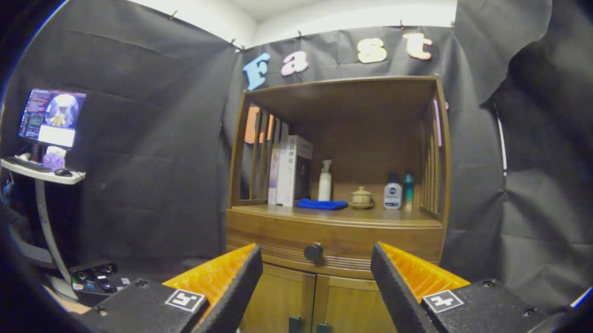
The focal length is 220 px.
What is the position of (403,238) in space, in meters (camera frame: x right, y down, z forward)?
(0.219, 0.177, 0.392)

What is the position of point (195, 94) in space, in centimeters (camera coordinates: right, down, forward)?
(-68.3, -54.1, 125.8)

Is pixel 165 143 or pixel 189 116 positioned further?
pixel 189 116

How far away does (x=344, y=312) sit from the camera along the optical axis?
402 millimetres

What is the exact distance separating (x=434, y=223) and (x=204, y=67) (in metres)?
1.636

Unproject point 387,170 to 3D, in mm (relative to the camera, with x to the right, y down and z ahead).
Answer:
(336, 17, 757)

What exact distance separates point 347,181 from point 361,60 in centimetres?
89.1

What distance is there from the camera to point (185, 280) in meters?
0.088

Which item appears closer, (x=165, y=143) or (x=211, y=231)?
(x=165, y=143)

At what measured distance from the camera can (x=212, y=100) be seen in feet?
4.503

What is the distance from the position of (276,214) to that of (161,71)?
1.247 m

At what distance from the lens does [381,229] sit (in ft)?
1.361

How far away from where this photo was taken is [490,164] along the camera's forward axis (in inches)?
30.06

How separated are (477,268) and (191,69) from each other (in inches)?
87.35

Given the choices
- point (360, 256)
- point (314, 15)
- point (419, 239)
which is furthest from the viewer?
point (314, 15)

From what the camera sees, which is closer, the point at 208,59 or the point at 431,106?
the point at 431,106

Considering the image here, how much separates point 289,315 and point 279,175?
52.2 centimetres

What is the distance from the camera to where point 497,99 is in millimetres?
708

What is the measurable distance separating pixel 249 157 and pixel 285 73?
0.688m

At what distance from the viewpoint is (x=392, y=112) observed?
0.662 metres

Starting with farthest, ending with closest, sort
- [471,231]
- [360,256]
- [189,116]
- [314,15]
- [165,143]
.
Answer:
[314,15], [189,116], [165,143], [471,231], [360,256]

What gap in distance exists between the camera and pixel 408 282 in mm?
86

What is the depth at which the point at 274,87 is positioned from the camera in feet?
1.979
